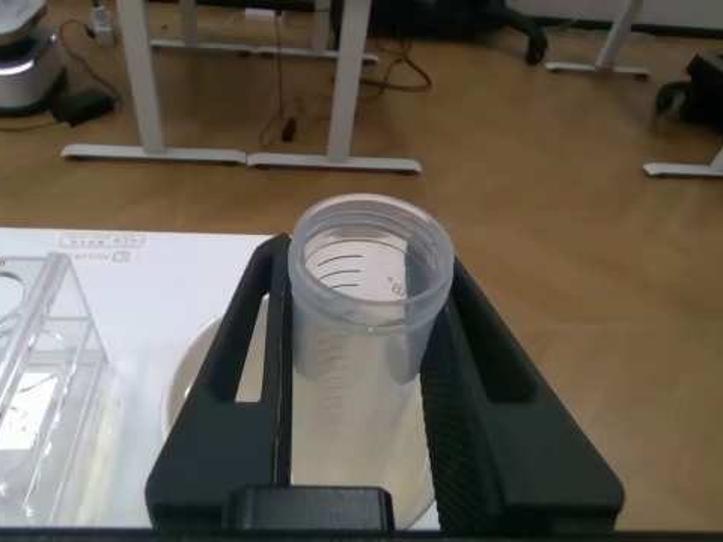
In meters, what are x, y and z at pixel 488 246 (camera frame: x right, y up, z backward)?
(0.371, 0.073, -1.487)

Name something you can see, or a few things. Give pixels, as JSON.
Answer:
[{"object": "emptied clear tube", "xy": [369, 307]}]

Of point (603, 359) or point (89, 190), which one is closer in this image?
point (603, 359)

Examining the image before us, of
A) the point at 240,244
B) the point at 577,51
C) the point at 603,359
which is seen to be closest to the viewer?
the point at 240,244

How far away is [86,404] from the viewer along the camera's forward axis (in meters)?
0.198

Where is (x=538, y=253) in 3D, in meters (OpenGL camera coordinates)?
(0.517, 0.051, -1.496)

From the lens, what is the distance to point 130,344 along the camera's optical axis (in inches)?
9.33

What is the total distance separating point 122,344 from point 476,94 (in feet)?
7.448

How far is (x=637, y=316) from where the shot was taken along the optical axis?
135.8 cm

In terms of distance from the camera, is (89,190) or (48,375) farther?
(89,190)

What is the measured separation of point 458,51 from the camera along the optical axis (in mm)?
2618

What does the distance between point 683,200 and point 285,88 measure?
1.557 m

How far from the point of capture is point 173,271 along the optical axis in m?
0.275

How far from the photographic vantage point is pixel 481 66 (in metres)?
2.498

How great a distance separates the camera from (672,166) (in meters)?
1.937

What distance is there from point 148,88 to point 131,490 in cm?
144.2

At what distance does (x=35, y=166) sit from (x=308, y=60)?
1.318 m

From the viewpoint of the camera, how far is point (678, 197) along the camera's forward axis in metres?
1.834
